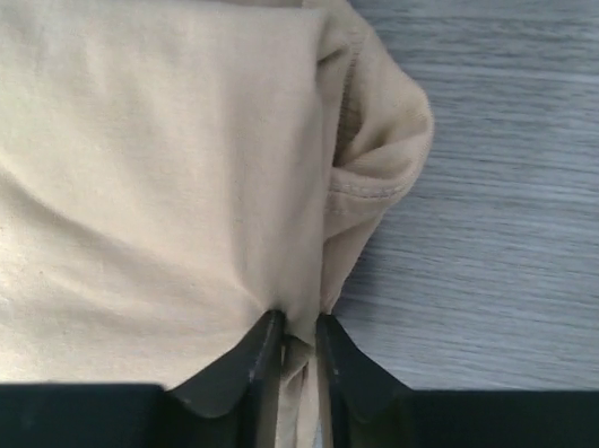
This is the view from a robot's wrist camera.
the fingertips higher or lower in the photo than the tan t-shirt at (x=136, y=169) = lower
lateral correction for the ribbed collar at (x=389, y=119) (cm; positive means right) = 2.6
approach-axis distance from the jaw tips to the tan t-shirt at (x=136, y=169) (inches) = 1.0
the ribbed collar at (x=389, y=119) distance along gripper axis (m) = 0.028
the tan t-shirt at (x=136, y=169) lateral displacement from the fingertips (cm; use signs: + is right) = -4.8
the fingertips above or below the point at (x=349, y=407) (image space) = above
